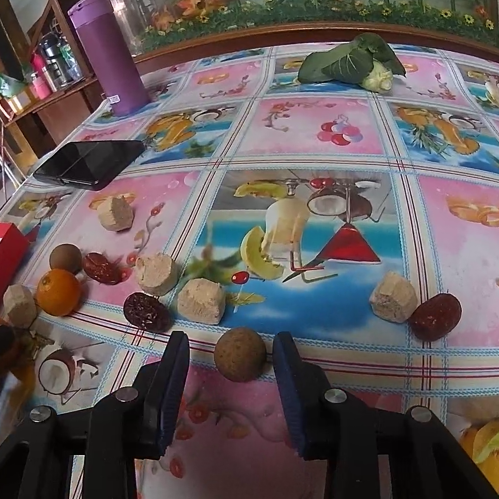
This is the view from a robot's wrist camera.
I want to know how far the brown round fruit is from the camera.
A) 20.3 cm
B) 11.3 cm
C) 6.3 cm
B
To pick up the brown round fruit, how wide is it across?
2.2 cm.
